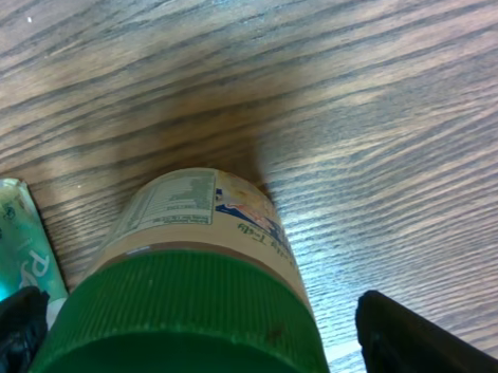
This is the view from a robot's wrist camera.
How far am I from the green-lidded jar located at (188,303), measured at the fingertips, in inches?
1.5
